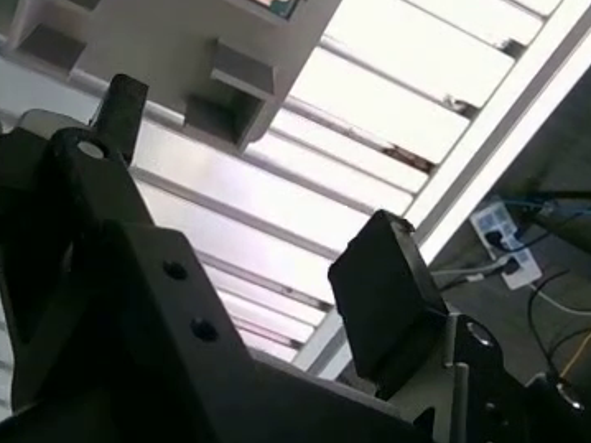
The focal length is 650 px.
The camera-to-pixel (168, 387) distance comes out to 0.069m.
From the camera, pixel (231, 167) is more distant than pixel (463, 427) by 0.293m.
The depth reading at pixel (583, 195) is 1.325m.
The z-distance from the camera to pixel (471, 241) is 1.451m.
